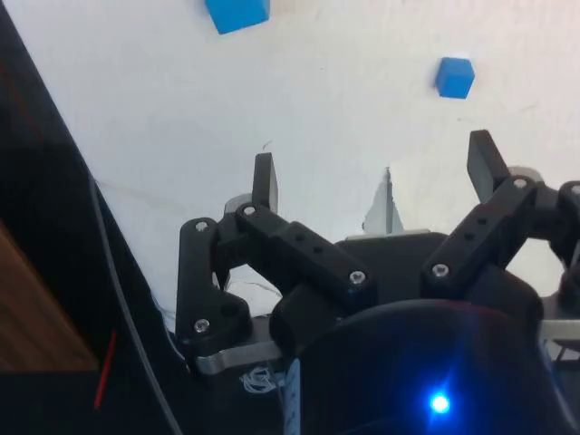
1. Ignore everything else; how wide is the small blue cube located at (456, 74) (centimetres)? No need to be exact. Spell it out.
Four centimetres
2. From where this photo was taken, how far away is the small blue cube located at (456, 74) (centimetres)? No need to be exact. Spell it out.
Fifty-six centimetres
